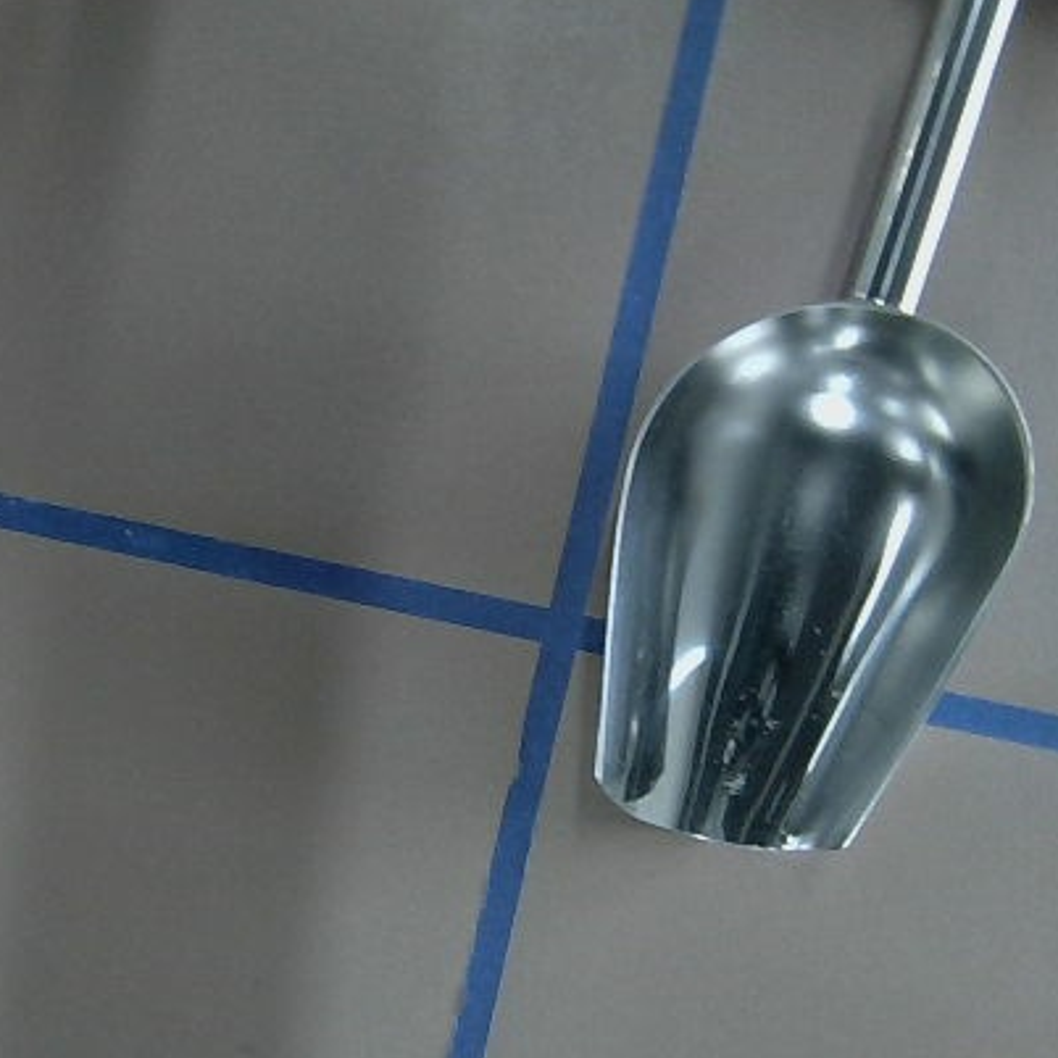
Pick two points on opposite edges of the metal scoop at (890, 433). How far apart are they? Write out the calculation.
True size ≈ 8.6 cm
Edges: (714, 345), (1029, 503)
Size in pixels = √((1029 − 714)² + (503 − 345)²) = 352 px
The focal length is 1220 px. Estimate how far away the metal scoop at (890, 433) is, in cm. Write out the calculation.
Depth = focal length × true size / size in pixels = 1220 × 8.6 / 352 = 29.8 cm
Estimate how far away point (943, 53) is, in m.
0.28
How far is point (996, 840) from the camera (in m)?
0.34
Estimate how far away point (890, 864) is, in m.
0.34
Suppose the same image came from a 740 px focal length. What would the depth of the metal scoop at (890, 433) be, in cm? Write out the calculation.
Depth = focal length × true size / size in pixels = 740 × 8.6 / 352 = 18.1 cm
